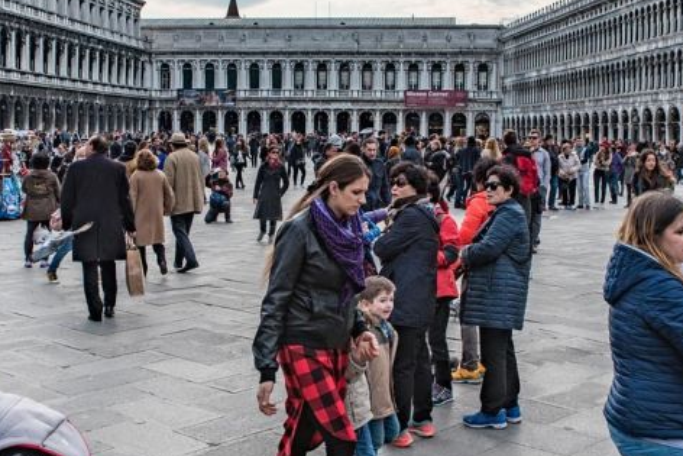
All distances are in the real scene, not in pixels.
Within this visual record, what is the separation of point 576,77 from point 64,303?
2798 inches

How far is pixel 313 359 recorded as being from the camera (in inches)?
151

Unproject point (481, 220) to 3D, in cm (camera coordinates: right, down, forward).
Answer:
(84, -5, 583)

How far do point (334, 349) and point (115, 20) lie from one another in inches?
2944

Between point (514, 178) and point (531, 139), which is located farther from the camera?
point (531, 139)

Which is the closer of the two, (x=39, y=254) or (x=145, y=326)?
(x=145, y=326)

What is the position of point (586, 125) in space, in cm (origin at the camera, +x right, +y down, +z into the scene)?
(1885, -792, 7432)

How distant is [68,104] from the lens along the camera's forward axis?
63.3 m

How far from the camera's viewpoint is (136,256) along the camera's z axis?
383 inches

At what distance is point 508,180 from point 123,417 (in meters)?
2.73

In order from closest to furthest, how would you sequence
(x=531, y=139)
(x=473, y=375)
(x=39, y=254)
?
(x=473, y=375), (x=39, y=254), (x=531, y=139)

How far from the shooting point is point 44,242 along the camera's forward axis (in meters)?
12.2

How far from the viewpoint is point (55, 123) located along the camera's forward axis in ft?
201

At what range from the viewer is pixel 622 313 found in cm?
312

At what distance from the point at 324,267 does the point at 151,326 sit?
5081 millimetres

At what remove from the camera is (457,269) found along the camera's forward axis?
5.93m

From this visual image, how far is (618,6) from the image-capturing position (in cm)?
6871

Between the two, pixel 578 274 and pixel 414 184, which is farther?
pixel 578 274

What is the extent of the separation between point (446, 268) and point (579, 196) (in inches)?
675

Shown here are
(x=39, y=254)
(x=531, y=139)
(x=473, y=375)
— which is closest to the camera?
(x=473, y=375)

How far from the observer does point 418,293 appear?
209 inches

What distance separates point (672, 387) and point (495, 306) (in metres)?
2.53

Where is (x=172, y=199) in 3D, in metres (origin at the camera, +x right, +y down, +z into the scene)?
(-1.88, -0.33, 10.78)
